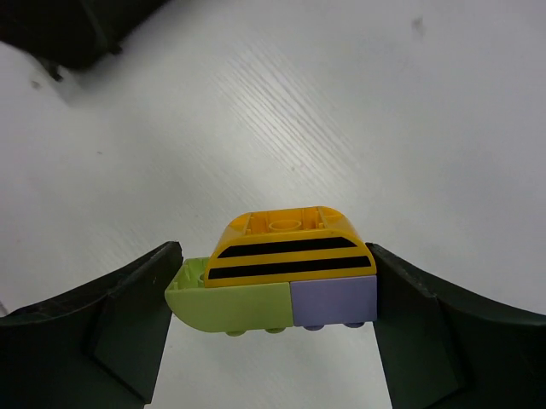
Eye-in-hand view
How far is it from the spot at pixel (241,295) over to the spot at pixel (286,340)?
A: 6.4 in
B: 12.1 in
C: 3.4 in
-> A
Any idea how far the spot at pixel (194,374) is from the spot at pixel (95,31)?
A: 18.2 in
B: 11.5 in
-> B
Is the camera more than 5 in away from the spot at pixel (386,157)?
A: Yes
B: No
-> A
